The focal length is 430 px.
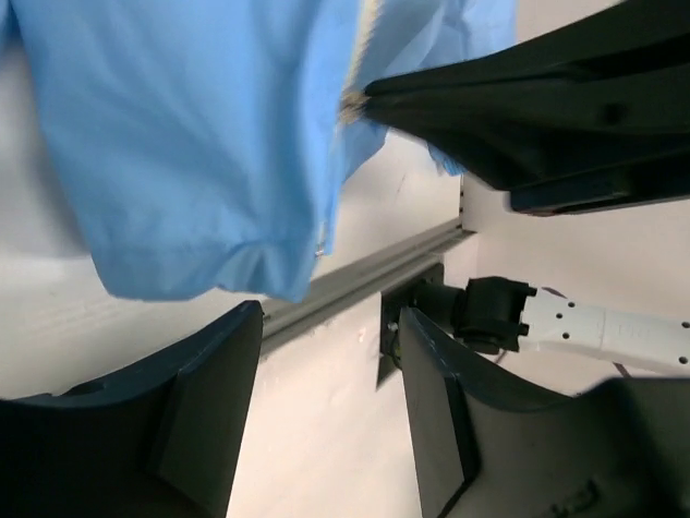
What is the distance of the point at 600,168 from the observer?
0.517 feet

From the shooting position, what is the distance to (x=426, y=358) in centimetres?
9.6

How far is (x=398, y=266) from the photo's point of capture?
0.537 metres

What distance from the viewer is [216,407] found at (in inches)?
4.01

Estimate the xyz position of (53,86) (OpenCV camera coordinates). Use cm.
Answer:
(-10.0, -5.9, 14.7)

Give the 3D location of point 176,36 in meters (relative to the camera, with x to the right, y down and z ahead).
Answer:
(-0.054, -0.071, 0.137)

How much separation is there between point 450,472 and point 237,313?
80mm

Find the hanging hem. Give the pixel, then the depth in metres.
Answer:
(193,140), 0.138 metres

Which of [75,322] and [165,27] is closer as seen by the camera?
[165,27]

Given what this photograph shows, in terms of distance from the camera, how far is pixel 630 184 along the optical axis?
0.158 meters

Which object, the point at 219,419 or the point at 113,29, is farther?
the point at 113,29

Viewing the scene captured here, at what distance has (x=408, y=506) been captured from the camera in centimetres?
70.7

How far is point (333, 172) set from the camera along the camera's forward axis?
148 millimetres

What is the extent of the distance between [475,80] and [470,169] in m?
0.045

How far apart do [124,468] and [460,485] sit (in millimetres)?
52

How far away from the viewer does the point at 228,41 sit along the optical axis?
0.442 ft

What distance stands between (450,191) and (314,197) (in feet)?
1.865

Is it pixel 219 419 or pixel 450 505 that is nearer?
pixel 450 505
